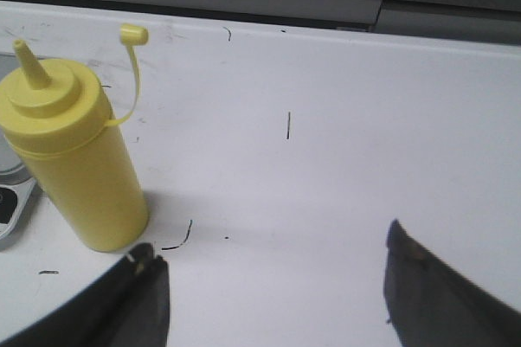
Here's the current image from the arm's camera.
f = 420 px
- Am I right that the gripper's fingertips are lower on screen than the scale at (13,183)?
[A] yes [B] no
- A
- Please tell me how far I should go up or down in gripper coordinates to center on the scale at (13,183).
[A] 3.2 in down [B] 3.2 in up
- A
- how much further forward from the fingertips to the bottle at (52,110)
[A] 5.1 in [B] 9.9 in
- A
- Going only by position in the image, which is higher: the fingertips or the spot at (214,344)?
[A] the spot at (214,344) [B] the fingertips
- B
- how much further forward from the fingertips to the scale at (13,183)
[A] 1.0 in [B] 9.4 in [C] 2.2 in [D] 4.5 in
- B
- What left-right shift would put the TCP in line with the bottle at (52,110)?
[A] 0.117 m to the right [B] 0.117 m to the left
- B
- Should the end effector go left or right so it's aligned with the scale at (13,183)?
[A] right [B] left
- B
